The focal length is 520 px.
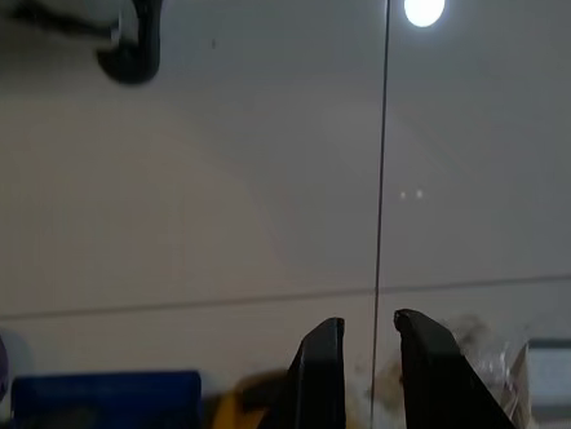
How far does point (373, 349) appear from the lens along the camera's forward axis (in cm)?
72.8

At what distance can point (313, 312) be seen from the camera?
70.4cm

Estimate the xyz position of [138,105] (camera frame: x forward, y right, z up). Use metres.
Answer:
(0.589, -0.159, 0.118)

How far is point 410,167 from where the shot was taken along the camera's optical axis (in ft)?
2.05

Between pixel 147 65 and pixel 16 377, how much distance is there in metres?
0.48

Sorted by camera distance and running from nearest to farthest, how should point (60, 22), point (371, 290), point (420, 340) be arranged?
point (420, 340), point (60, 22), point (371, 290)

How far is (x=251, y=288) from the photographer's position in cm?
68.7

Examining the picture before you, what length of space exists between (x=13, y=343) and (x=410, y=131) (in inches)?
22.73

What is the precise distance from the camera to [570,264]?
67.6 cm

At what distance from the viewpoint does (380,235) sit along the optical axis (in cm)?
66.1

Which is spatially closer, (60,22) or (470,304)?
(60,22)

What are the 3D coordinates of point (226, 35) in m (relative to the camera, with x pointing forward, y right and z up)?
(0.562, -0.061, 0.186)

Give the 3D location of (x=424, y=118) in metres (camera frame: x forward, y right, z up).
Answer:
(0.602, 0.161, 0.111)

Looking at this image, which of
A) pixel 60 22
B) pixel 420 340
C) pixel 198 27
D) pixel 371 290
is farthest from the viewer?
pixel 371 290

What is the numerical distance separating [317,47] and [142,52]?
17.8 centimetres

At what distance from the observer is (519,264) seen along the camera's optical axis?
675mm

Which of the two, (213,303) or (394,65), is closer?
(394,65)

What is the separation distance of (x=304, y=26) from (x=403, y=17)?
0.348 ft

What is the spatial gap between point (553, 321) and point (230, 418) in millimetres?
471

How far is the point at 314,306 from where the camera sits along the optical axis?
700mm

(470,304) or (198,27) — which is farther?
(470,304)

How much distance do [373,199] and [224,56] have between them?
240mm

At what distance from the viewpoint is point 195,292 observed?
0.69m
